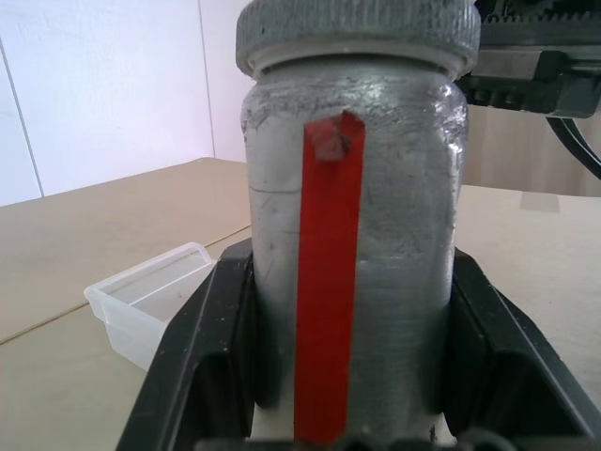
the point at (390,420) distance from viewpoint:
0.066 metres
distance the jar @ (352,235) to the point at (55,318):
0.324 metres
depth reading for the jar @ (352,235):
0.059 metres
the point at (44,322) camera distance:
0.290 metres
